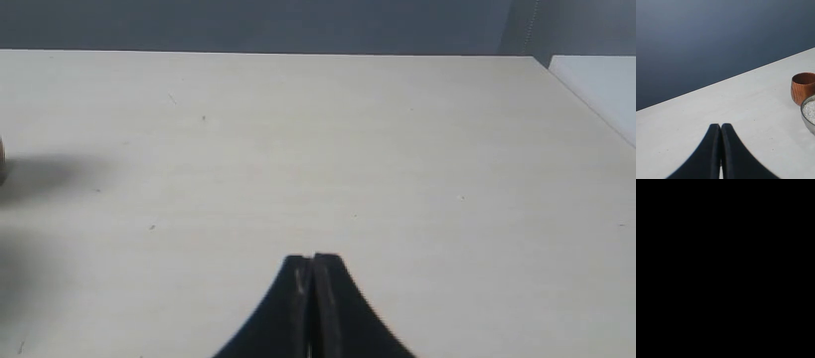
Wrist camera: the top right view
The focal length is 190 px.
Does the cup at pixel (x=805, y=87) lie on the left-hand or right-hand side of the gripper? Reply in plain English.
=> Relative to the end effector, the cup at pixel (x=805, y=87) falls on the right.
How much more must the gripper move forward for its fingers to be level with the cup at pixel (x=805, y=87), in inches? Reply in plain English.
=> The along-axis distance from the fingertips to the cup at pixel (x=805, y=87) works out to 14.7 in.
